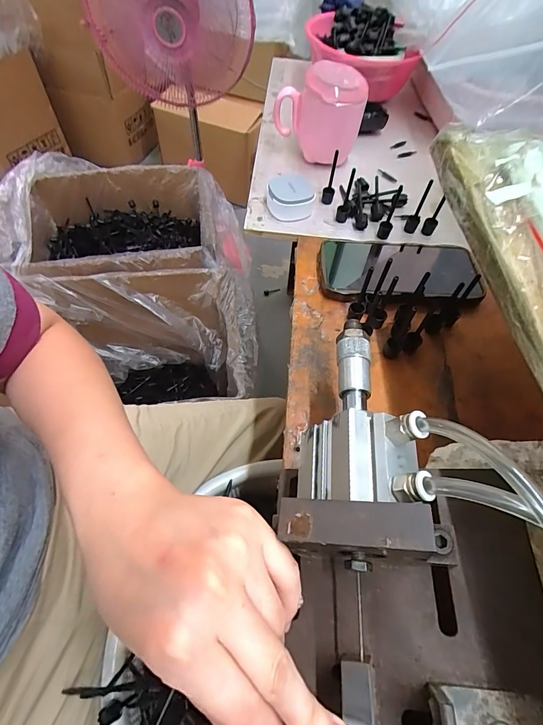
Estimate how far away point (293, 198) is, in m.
0.426
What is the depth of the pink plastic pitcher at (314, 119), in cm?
47.1
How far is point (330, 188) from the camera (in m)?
0.435
